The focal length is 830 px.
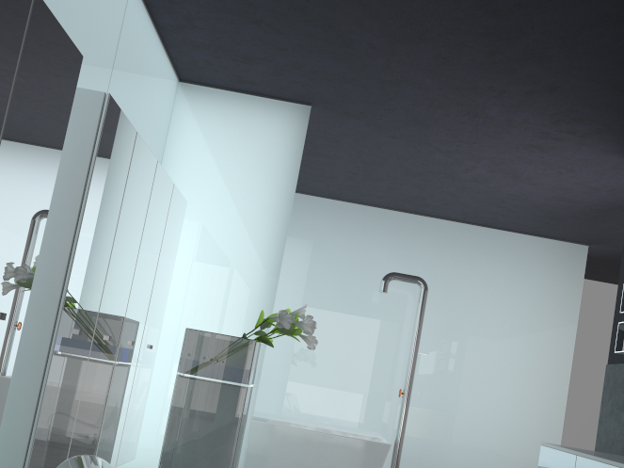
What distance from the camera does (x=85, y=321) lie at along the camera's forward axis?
4.83m

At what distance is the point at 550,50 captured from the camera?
583 cm

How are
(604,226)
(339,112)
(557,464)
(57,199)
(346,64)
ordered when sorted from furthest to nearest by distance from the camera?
(604,226) → (339,112) → (346,64) → (557,464) → (57,199)

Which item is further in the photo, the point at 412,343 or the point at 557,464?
the point at 412,343

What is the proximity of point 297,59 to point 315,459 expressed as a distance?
16.8 ft

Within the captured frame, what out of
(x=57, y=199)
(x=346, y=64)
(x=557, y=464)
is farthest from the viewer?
(x=346, y=64)

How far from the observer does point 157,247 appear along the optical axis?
6413 mm

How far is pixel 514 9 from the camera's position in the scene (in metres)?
5.37

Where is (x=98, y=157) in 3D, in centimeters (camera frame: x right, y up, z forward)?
(-114, 41, 458)

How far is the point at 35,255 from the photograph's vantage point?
12.7 feet

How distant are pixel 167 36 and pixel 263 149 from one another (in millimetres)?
1416

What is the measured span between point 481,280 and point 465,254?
42 cm

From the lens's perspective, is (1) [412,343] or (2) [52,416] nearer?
(2) [52,416]

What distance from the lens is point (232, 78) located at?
7.67 metres

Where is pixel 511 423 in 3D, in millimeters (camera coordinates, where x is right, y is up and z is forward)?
(2725, -2582, 11158)

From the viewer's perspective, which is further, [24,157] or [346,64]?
[346,64]

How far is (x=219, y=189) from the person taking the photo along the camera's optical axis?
7807mm

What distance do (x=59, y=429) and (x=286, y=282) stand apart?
692 centimetres

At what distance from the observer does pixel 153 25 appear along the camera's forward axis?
6765mm

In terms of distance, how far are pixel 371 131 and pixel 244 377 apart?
2.98 m

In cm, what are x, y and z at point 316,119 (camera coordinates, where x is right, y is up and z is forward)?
(5, 113, 835)

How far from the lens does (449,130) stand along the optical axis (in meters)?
7.91

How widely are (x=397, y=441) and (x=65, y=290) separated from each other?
269 inches
